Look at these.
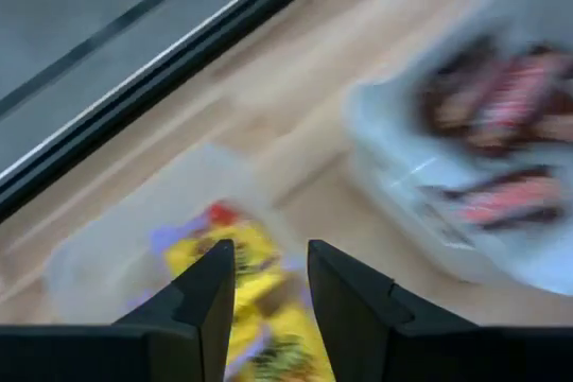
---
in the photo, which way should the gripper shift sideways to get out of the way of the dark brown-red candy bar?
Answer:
left
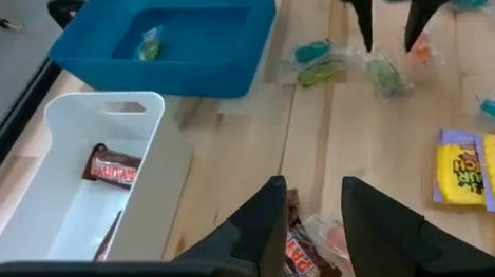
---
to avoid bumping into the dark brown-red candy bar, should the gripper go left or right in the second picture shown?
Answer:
right
